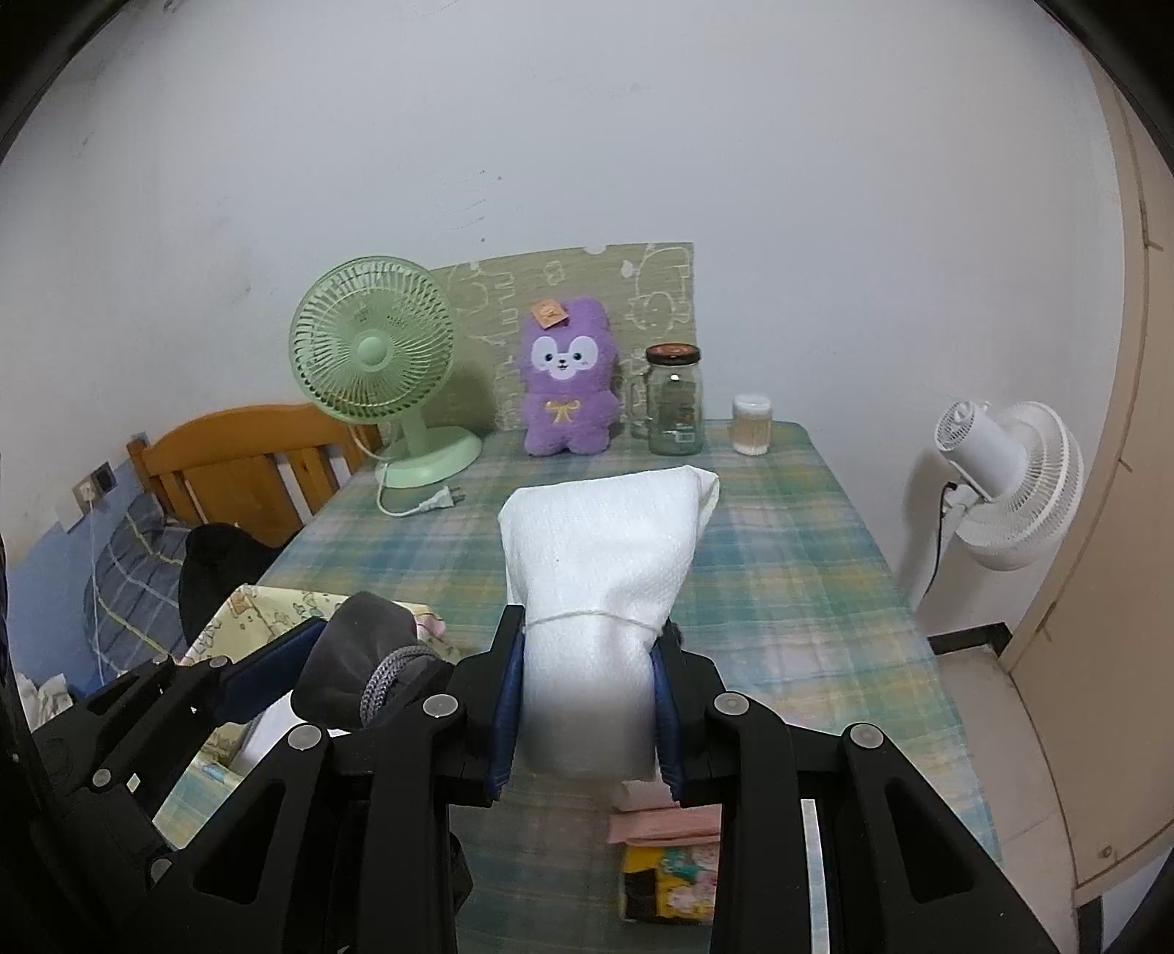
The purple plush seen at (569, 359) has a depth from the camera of 58.1 centimeters.
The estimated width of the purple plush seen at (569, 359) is 12.2 centimeters.
